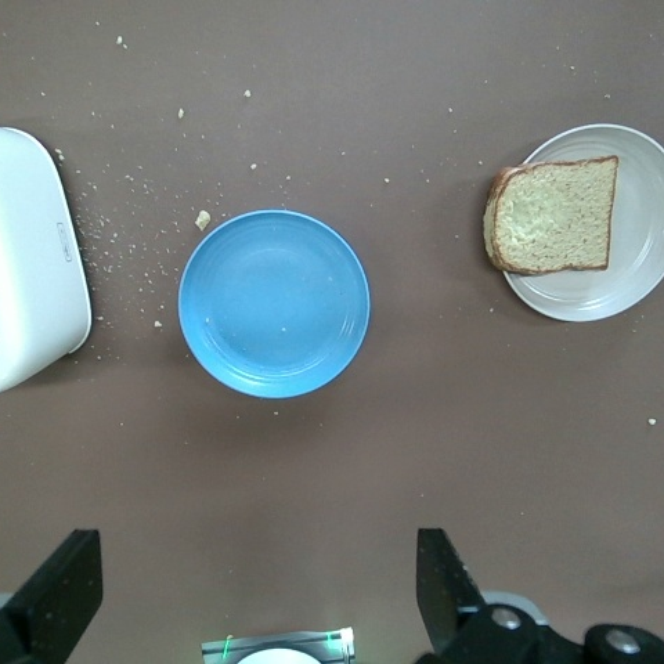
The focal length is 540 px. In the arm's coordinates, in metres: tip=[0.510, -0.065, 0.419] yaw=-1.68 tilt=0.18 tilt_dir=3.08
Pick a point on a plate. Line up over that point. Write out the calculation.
Plate: pixel (273, 284)
Where the gripper would land: (281, 289)
Gap right in the picture ≈ -0.008 m
Gap up in the picture ≈ 0.006 m
Picture right, in the arm's axes = (cos(yaw), sin(yaw)) = (cos(-1.68), sin(-1.68)) = (-0.109, -0.994)
Picture up, in the arm's axes = (-sin(yaw), cos(yaw)) = (0.994, -0.109)
Move = gap right × picture right + gap up × picture up = -0.008 × (-0.109, -0.994) + 0.006 × (0.994, -0.109) = (0.007, 0.007) m
Goal = tip + move = (0.510, -0.065) + (0.007, 0.007) = (0.517, -0.058) m
Distance to move = √(0.007² + 0.007²) = 0.010 m
Already lined up (within 0.02 m)? 0.010 < 0.02, so yes
